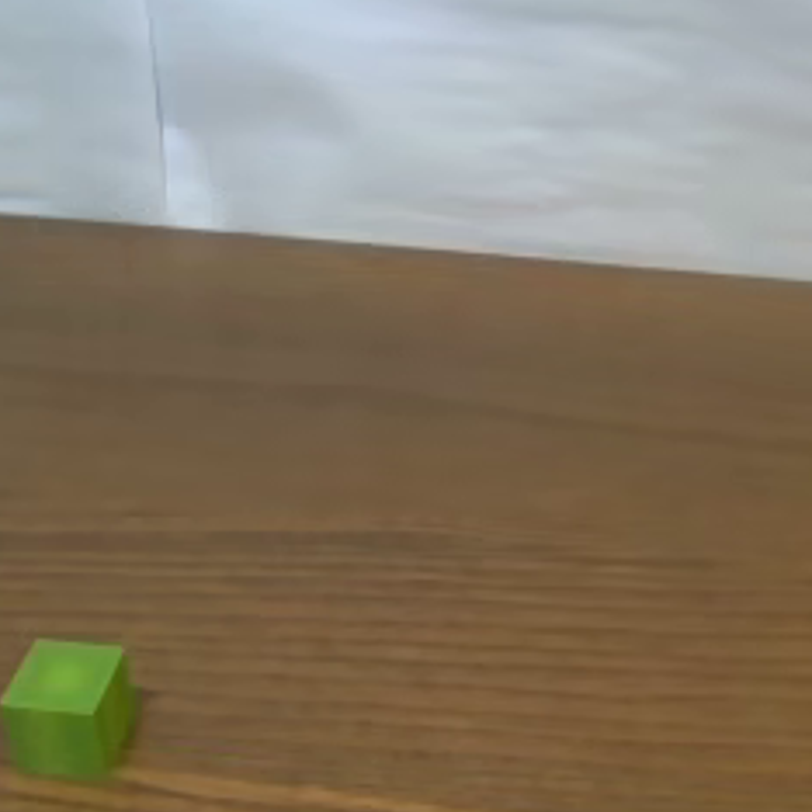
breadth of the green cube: 3.4 cm
